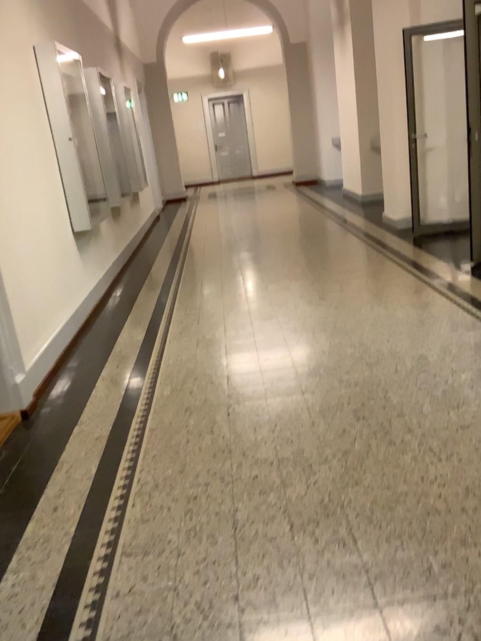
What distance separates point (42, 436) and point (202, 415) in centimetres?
82

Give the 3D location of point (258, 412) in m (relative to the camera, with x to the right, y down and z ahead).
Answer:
(0.09, 0.46, 3.30)

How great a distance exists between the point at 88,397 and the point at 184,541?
1.66 metres

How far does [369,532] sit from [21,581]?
1187mm

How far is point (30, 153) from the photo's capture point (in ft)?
15.4

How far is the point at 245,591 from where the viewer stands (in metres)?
2.01

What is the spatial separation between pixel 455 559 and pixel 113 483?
1.42m

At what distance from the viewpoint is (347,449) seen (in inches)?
110

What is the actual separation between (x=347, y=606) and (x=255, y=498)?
0.68m

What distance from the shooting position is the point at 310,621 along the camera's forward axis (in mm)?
1860

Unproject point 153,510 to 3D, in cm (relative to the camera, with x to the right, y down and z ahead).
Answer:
(-34, 74, 253)

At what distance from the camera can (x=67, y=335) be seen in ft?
15.1

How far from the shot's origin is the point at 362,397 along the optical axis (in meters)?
3.31

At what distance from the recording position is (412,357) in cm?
374

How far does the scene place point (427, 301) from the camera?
4.70 metres

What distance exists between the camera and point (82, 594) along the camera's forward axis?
6.90 ft

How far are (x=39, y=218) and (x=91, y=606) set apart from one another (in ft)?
10.6

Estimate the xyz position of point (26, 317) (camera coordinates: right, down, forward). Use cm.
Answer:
(-136, -2, 419)
